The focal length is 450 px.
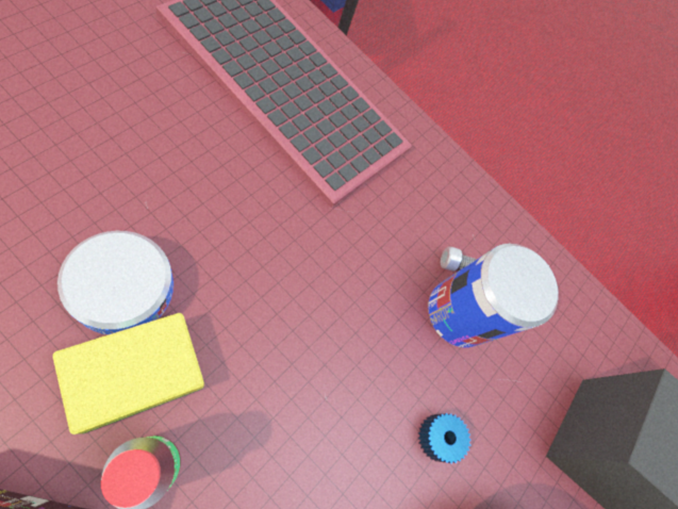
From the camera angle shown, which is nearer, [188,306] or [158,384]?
[158,384]

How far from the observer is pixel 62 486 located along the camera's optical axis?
1.109ft

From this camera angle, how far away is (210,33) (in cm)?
50.6

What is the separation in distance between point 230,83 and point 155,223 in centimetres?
17.7

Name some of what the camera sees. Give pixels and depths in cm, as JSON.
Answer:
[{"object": "can", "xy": [494, 297], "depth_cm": 36.5}, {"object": "sponge", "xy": [127, 373], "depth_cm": 34.7}, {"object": "keyboard", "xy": [288, 91], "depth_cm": 50.2}, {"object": "bottle", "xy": [141, 472], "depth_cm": 26.3}]

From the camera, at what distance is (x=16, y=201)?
1.319 ft

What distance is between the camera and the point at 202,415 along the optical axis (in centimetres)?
37.9

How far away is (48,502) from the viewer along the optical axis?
12.84 inches

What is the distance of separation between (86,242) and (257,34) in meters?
0.307

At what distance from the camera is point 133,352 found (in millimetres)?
354

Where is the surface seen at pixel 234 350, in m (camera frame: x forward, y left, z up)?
(0.405, 0.094, -0.087)

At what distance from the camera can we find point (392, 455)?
40.8 centimetres

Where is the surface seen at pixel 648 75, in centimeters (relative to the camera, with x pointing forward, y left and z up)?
(186.6, -128.8, 74.6)

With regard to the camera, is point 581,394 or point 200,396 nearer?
point 200,396

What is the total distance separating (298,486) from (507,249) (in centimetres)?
26.8

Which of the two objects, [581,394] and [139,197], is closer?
[139,197]

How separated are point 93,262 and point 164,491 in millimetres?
188

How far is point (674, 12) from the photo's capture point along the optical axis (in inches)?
82.49
